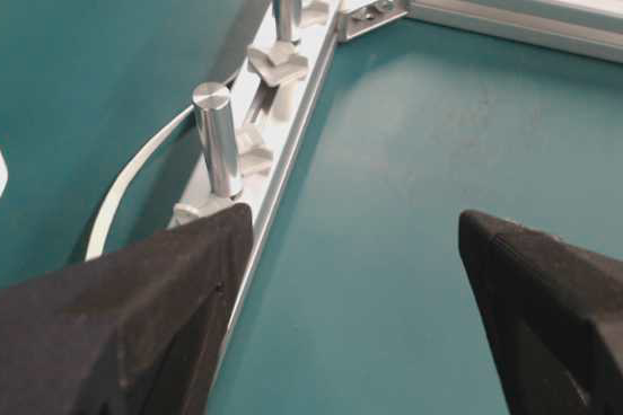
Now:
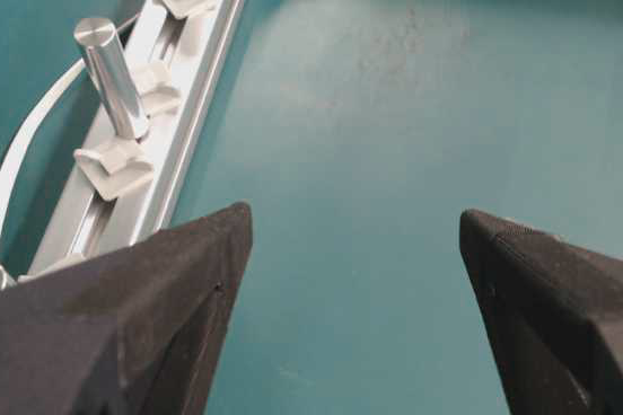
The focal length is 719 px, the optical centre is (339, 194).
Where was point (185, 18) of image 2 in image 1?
[277, 86]
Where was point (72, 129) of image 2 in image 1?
[163, 185]
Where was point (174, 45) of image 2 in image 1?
[265, 111]
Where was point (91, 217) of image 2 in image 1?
hidden
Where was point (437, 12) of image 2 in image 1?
[508, 91]
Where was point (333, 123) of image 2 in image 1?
[409, 190]
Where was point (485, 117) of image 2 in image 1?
[556, 191]
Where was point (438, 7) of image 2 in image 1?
[509, 85]
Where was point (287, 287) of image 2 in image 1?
[364, 346]
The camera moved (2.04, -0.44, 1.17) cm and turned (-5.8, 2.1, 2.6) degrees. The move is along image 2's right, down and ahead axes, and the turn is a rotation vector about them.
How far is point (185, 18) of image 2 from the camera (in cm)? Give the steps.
In image 1: (277, 86)
Lens distortion: small
With the camera's turn undone = (277, 86) rotated by (5.8, -2.1, -2.6) degrees = (242, 13)
Disparity in x = 242 − 185 = 57 px
Pixels from centre = 242 − 339 = -97 px
Depth = (focal length × move right − pixels from centre × move ahead) / disparity = (719 × 2.04 − (-97) × 1.17) / 57 = (1466.76 − (-113.49)) / 57 = 1580.25 / 57 = 27.7 cm
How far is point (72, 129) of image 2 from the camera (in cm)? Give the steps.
In image 1: (163, 185)
Lens distortion: small
With the camera's turn undone = (163, 185) rotated by (5.8, -2.1, -2.6) degrees = (132, 120)
Disparity in x = 132 − 72 = 60 px
Pixels from centre = 132 − 339 = -207 px
Depth = (focal length × move right − pixels from centre × move ahead) / disparity = (719 × 2.04 − (-207) × 1.17) / 60 = (1466.76 − (-242.19)) / 60 = 1708.95 / 60 = 28.5 cm
